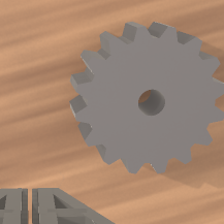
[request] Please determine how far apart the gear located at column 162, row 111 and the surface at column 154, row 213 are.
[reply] 1.9 inches
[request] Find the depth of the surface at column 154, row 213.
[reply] 7.3 inches
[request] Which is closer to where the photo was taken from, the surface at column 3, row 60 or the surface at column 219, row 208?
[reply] the surface at column 3, row 60
